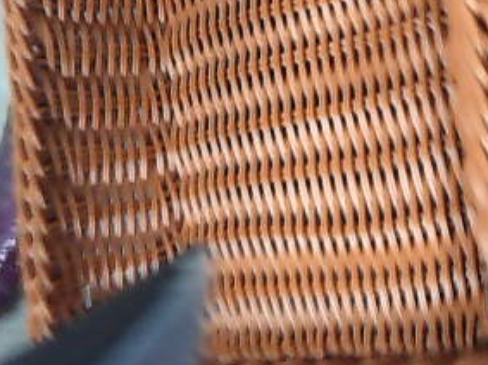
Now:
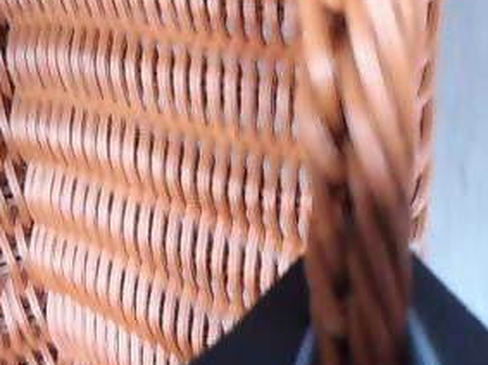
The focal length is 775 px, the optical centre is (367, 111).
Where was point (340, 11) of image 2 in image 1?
moved
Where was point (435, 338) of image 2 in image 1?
on the gripper
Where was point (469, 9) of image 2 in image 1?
out of view
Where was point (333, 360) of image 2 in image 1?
on the gripper
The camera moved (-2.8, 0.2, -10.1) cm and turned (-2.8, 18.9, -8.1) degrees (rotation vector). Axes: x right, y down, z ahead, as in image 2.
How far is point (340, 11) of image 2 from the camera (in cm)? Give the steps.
Same point in image 1: it moved, so can't triangulate
Depth by eye ≈ 9.4 cm
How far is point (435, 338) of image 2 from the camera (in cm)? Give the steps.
Same point in image 1: it moves with the camera, so can't triangulate
Depth by eye ≈ 9.3 cm
